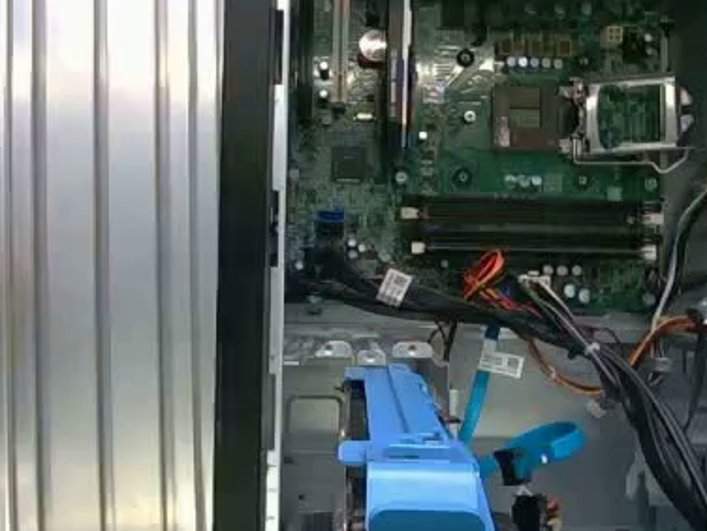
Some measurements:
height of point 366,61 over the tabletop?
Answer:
~2.1 centimetres
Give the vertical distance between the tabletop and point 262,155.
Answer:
~17.3 centimetres
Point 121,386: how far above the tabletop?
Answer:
~0.0 centimetres
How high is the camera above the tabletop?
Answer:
~47.8 centimetres
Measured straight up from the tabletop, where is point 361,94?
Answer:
~1.7 centimetres
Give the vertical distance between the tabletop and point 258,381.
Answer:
~17.4 centimetres
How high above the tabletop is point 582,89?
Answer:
~1.7 centimetres
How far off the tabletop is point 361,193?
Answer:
~1.5 centimetres
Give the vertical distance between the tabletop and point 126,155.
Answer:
~0.0 centimetres
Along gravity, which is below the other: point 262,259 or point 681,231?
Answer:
point 681,231
